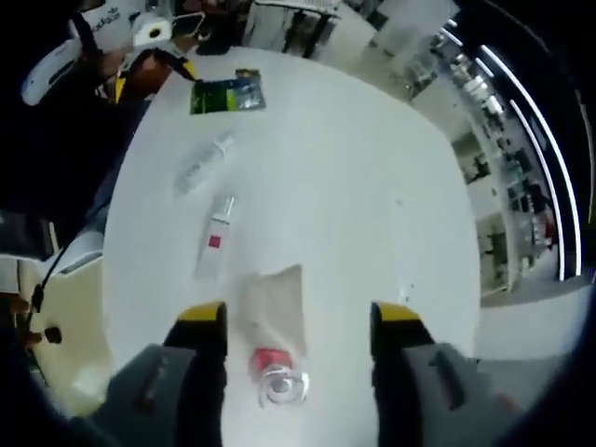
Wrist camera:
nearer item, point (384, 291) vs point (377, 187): point (384, 291)
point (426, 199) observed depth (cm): 47.3
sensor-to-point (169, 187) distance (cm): 26.2
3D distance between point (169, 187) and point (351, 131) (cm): 40.9
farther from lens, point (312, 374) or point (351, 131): point (351, 131)
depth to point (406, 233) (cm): 40.6
